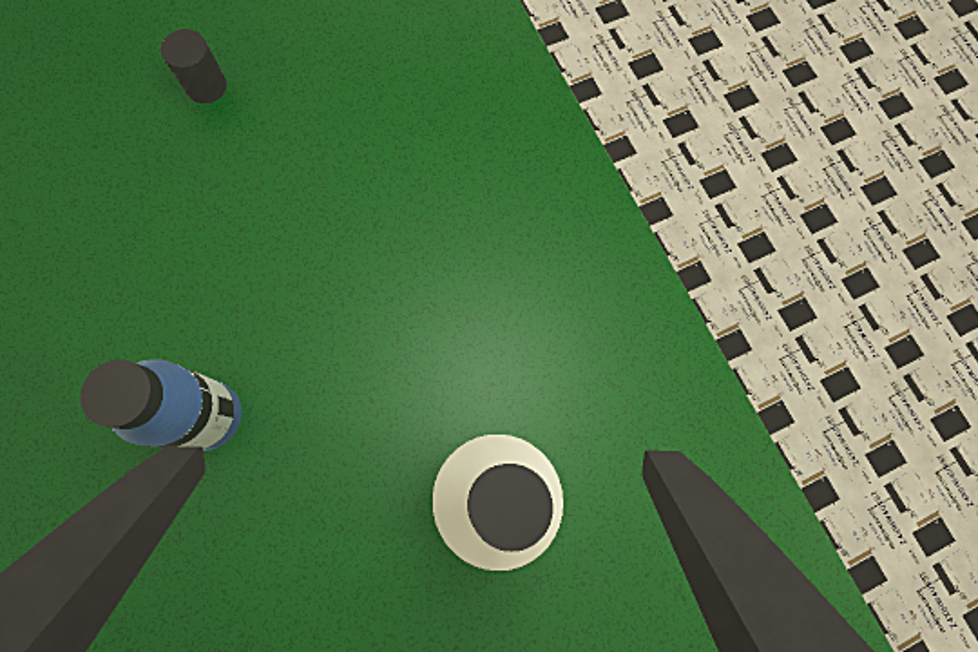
What is the distance between the camera and the cylinder (cm)? Tell me briefly.

38.2 cm.

How far away is the bottle at (160, 404) from the hand's fingertips (cm)? Tell me briefly.

Roughly 18.2 cm.

For alignment with the cylinder, would you move the gripper left or right? Tell me briefly.

For the cylinder, it's left.

In tool terms, how much left/right and up/down until the tool tip points at the bottle at (497, 502) (cm)? Tell me briefly.

Shift it 2.1 cm to the right and 4.9 cm down.

